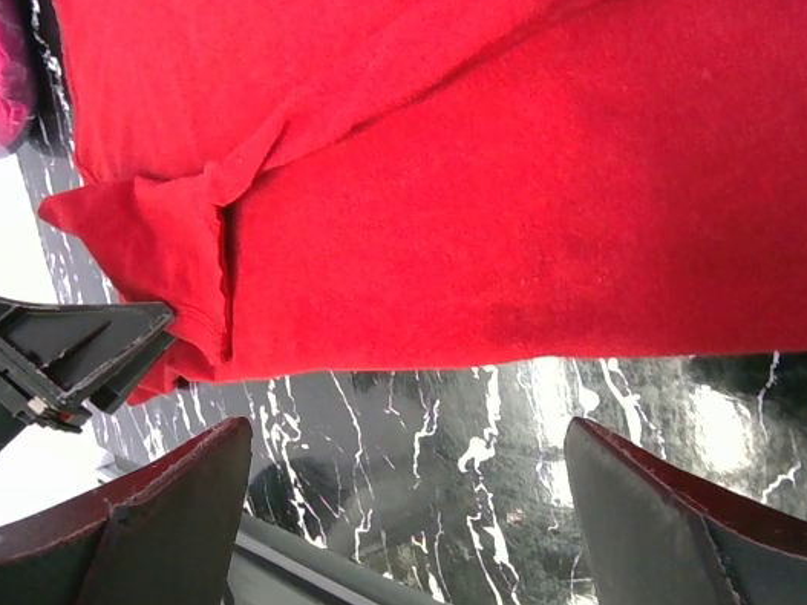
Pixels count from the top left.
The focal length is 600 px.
How far in the gripper's pointing direction does the red cloth seen at [530, 181] lie beyond the fingertips? Use a full sentence.
Answer: The gripper's remaining advance to be level with the red cloth seen at [530, 181] is 7.3 cm.
In order to align with the red cloth seen at [530, 181], should the arm translate left or right? Use a full sentence.
Answer: For alignment with the red cloth seen at [530, 181], the direction of travel is right.
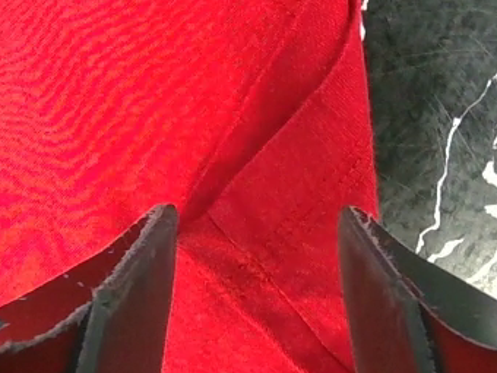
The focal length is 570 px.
How far in the gripper's pointing direction does the red sleeve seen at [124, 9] lie beyond the fingertips? Use a full sentence.
Answer: The gripper's remaining advance to be level with the red sleeve is 4.6 cm.
In order to align with the red sleeve, should the arm translate left or right? Use a full sentence.
Answer: For alignment with the red sleeve, the direction of travel is left.
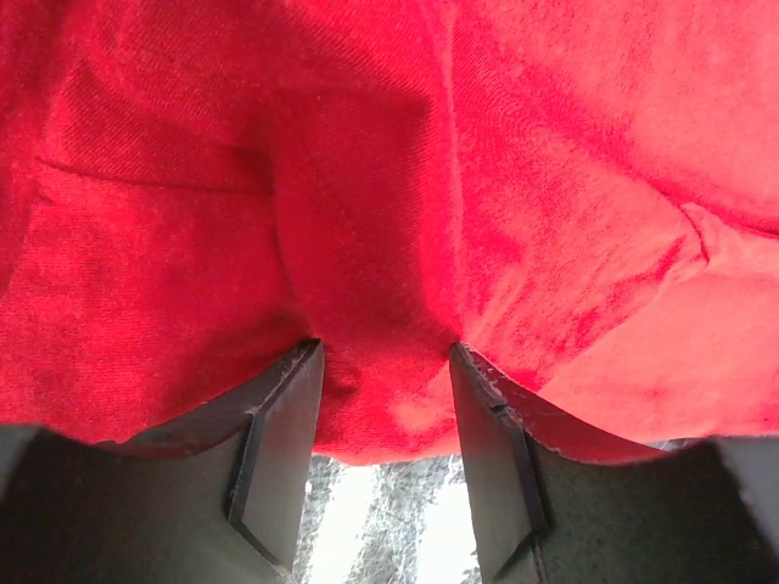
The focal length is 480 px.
How far in the gripper's pointing direction does the red cloth seen at [365, 183] lie beyond the fingertips? Use a full sentence.
Answer: The gripper's remaining advance to be level with the red cloth seen at [365, 183] is 1.6 cm.
